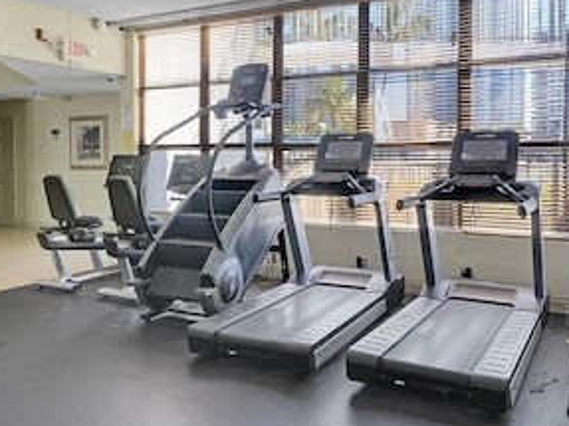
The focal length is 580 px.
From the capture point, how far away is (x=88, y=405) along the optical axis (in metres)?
3.44

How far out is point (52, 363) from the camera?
4094 mm

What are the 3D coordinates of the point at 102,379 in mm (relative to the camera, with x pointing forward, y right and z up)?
(3821, -1137, -1028)

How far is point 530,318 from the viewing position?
413 cm

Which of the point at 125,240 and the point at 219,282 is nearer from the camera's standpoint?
the point at 219,282

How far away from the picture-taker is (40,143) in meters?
10.4

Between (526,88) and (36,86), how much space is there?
7022 millimetres

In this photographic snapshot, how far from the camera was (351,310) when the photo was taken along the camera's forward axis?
4577mm

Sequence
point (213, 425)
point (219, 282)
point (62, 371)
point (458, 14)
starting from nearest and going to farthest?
point (213, 425) < point (62, 371) < point (219, 282) < point (458, 14)

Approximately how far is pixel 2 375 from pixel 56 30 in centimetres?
468

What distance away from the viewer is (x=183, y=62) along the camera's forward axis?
24.8 ft

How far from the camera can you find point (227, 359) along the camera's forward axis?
13.6ft

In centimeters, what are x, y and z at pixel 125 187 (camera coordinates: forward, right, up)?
(535, -143, 25)

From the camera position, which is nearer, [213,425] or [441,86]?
[213,425]

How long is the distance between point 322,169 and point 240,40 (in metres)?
2.60

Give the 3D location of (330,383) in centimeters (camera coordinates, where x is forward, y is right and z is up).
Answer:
(368, 29, -103)

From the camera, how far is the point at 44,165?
410 inches

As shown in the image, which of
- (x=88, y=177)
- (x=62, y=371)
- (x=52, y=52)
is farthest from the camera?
(x=88, y=177)

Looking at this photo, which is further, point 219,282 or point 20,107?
point 20,107

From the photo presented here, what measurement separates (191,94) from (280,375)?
184 inches

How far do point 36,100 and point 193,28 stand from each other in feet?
14.5

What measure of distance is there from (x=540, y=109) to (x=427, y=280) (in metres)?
1.92

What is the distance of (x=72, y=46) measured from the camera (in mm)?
7238
